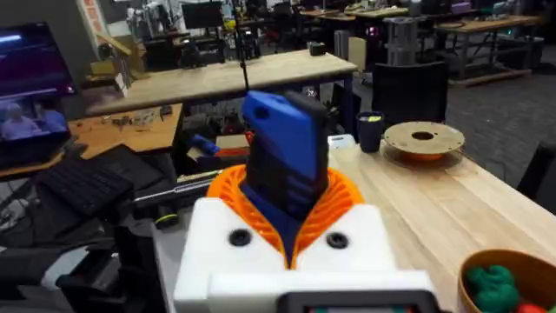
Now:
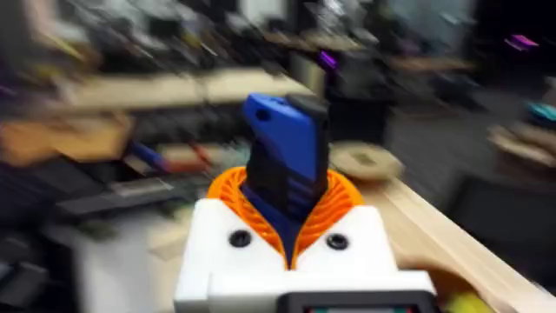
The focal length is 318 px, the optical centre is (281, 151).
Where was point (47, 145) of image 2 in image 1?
[109, 139]
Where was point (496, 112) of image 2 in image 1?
out of view
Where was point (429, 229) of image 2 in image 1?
[498, 206]
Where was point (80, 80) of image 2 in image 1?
[131, 74]
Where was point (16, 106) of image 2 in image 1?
[79, 104]
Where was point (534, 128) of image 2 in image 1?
out of view
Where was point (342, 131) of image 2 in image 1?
[391, 105]
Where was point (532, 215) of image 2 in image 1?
out of view
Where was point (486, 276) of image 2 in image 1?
out of view
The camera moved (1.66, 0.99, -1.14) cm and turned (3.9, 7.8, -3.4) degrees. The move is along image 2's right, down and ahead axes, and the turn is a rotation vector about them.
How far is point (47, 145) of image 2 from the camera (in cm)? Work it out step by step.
Match in image 1: (109, 139)
Lens distortion: small
With the camera's turn undone = (109, 139) rotated by (-3.9, -7.8, 3.4) degrees = (49, 148)
Parallax in y = 148 - 145 = 3 px, too small to triangulate
Depth ≈ 118.8 cm
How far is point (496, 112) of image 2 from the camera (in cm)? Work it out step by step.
Match in image 1: out of view, so can't triangulate
Depth ≈ 438.6 cm
